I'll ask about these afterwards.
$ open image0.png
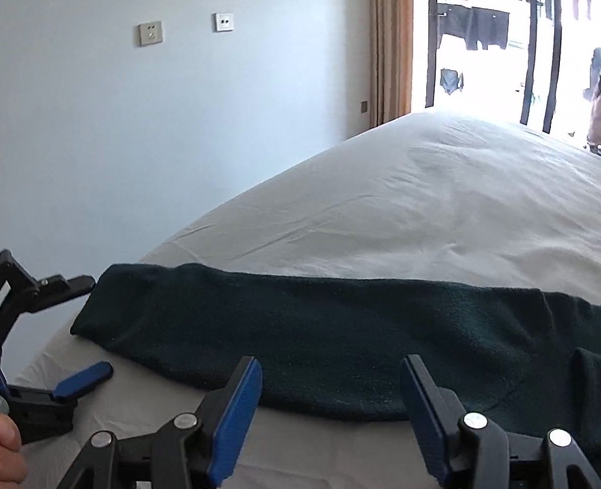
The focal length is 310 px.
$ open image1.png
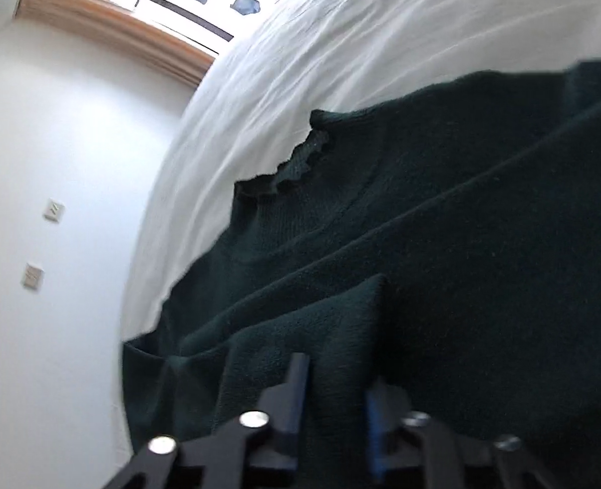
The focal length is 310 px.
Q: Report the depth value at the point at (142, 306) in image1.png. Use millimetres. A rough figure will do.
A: 436 mm or so.
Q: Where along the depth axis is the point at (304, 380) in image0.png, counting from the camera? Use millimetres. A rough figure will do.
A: It's about 188 mm away.
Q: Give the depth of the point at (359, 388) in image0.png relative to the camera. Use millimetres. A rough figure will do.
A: The camera is 180 mm from the point at (359, 388) in image0.png.
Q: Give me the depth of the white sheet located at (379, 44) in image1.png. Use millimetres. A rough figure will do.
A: Roughly 211 mm from the viewpoint.
